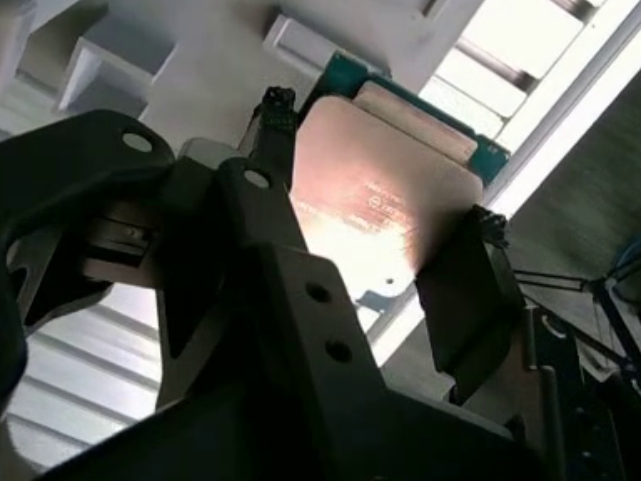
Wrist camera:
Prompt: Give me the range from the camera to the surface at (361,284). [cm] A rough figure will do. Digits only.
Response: 16

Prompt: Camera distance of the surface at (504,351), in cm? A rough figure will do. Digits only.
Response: 12

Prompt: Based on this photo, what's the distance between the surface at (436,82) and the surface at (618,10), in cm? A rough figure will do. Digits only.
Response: 9

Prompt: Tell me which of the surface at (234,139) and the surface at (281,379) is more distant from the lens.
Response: surface at (234,139)

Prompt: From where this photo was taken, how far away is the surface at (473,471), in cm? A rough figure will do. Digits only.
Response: 8

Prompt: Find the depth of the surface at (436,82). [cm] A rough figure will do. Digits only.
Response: 31

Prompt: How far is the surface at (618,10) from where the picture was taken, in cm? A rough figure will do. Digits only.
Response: 29

